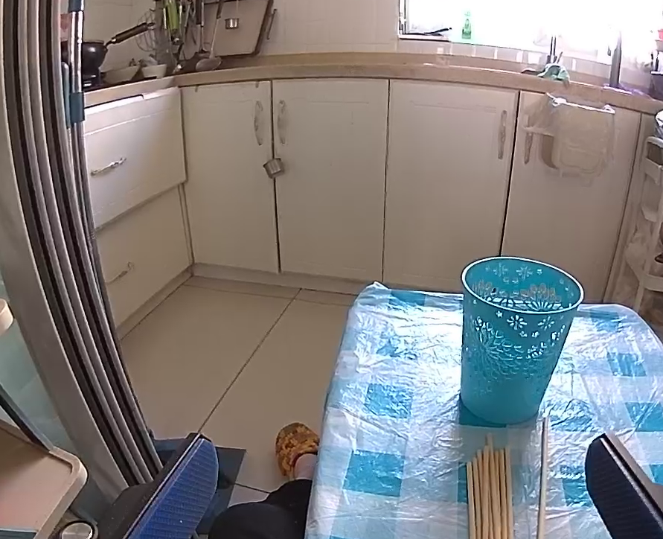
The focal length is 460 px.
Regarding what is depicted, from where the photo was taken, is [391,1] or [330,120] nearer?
[330,120]

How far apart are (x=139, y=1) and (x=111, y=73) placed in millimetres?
377

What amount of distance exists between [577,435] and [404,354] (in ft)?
0.82

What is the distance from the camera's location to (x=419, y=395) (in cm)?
52.9

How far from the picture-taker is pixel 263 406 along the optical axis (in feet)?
3.69

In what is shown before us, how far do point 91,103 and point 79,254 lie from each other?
34.37 inches

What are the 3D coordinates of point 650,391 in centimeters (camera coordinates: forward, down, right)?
(48.8, 15.8, 42.4)

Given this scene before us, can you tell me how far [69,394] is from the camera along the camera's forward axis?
411 mm

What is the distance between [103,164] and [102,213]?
13.4 cm

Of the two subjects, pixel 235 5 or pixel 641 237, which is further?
pixel 235 5

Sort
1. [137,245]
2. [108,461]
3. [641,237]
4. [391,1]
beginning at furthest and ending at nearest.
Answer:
[391,1], [137,245], [641,237], [108,461]

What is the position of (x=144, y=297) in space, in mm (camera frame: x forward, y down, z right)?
(1473, 84, -641)

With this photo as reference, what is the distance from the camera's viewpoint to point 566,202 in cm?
120.9

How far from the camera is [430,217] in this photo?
137.7 cm

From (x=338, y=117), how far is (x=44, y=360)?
1120mm

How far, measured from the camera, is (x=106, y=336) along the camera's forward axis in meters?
0.45

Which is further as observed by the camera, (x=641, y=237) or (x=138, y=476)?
(x=641, y=237)

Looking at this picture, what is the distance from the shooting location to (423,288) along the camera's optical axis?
149.2cm

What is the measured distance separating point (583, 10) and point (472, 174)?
3.173 ft

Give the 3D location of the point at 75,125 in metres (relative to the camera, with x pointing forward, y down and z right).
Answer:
(0.498, -0.186, -0.330)

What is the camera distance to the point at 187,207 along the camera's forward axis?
5.308ft

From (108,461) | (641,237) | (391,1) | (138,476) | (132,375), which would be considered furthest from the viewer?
(391,1)

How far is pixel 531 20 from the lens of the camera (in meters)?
1.50
